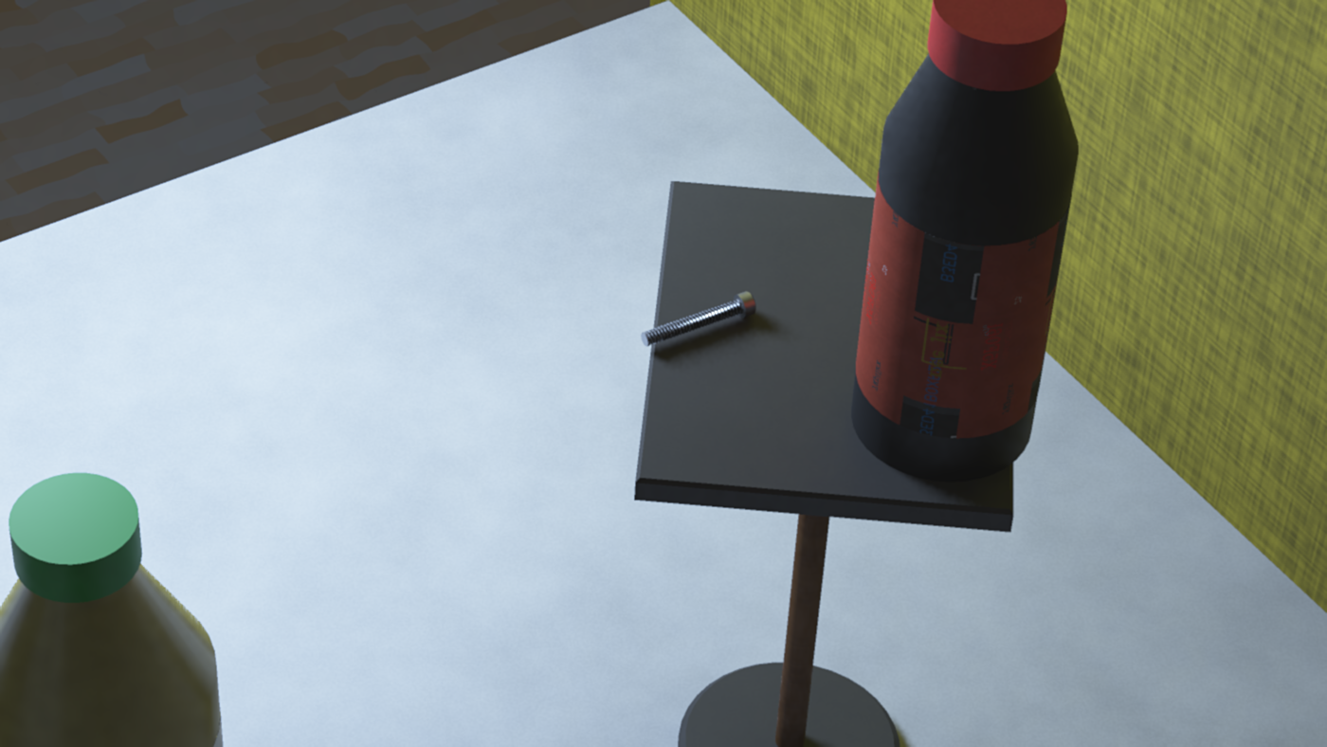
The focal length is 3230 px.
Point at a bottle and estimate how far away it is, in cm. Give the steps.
Pixel: (966, 244)
Edges: (872, 224), (1063, 248)
Span in pixels = sqrt((1063 - 872)**2 + (248 - 224)**2) = 193 px
Actual span ~ 4.5 cm
Depth = focal length * actual span / span in pixels = 3230 * 4.5 / 193 = 75.3 cm
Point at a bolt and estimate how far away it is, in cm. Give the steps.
Pixel: (701, 318)
Edges: (642, 342), (754, 300)
Span in pixels = sqrt((754 - 642)**2 + (342 - 300)**2) = 120 px
Actual span ~ 3.2 cm
Depth = focal length * actual span / span in pixels = 3230 * 3.2 / 120 = 86.1 cm
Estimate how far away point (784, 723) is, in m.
0.925
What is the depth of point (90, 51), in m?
2.409
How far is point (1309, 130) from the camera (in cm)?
91.6
